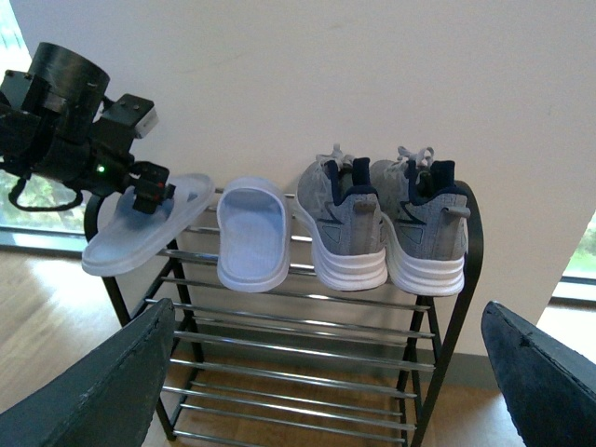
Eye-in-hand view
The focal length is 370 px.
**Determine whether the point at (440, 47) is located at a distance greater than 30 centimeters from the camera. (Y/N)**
Y

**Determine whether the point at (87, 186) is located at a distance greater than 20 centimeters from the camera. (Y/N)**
Y

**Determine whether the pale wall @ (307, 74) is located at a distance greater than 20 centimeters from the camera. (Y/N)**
Y

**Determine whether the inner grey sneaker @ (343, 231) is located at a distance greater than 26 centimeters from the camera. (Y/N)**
Y

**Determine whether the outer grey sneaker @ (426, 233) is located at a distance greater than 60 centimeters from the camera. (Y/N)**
N

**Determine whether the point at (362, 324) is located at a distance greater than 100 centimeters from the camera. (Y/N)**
N

